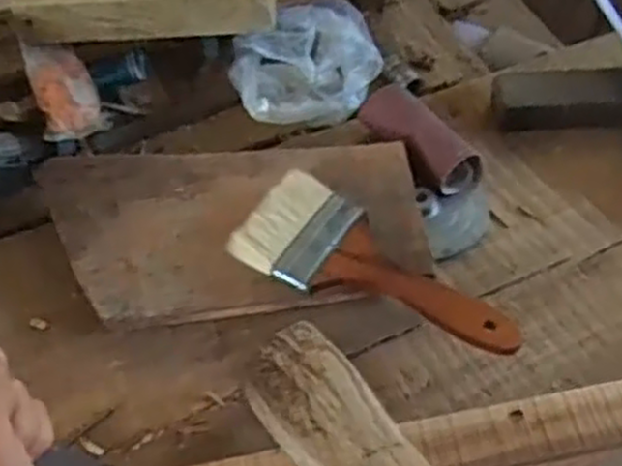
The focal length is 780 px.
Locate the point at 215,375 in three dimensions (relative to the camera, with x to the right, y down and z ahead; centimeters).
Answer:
(-5.9, 8.8, 47.8)

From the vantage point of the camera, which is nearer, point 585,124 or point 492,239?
point 492,239

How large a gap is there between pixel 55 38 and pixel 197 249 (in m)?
0.216

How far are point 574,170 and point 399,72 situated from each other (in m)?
0.168

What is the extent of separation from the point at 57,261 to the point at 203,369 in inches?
5.44

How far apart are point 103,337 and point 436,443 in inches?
8.55

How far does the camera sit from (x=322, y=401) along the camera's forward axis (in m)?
0.383

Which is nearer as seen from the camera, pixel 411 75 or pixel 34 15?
pixel 34 15

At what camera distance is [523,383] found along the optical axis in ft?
1.524

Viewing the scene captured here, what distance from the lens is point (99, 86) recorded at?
2.025 feet

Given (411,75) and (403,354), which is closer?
(403,354)

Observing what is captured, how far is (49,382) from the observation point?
465 mm

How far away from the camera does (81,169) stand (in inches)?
22.39

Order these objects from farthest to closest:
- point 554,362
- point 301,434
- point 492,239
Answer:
1. point 492,239
2. point 554,362
3. point 301,434

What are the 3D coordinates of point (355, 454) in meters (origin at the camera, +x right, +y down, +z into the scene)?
(0.021, 0.107, 0.370)

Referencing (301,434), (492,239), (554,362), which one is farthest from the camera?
(492,239)

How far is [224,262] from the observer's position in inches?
19.77

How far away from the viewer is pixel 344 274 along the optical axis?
471 mm

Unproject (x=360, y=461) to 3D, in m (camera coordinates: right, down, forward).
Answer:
(0.024, 0.110, 0.369)

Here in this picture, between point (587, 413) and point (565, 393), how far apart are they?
16mm

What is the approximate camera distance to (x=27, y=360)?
47.7cm

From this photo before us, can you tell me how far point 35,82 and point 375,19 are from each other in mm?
303

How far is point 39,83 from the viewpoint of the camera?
0.574 m
